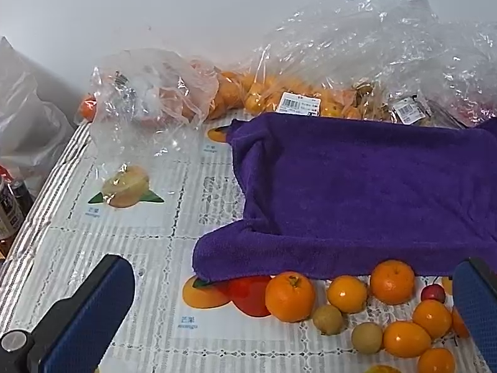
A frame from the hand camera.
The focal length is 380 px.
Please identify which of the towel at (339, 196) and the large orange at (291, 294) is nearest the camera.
That would be the large orange.
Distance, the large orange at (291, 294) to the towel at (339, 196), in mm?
About 159 mm, straight-line.
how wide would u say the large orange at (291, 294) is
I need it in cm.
4.1 cm wide.
